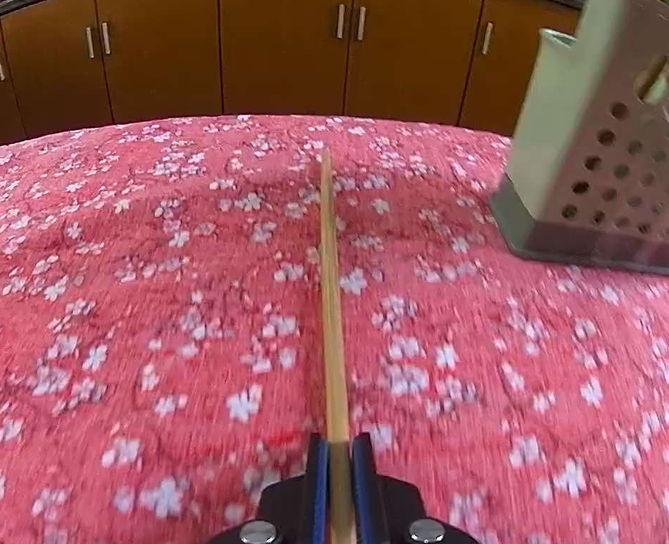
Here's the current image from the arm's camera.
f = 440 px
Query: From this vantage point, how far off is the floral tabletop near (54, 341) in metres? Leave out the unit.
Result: 0.145
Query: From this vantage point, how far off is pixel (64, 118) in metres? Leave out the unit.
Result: 1.250
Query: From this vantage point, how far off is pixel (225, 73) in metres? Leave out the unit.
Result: 1.234
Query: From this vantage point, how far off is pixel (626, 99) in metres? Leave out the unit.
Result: 0.142
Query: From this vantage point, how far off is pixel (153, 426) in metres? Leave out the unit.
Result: 0.124
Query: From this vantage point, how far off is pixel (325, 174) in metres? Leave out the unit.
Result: 0.236
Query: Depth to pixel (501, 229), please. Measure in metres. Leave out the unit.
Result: 0.220
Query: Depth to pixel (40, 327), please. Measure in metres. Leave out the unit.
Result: 0.149
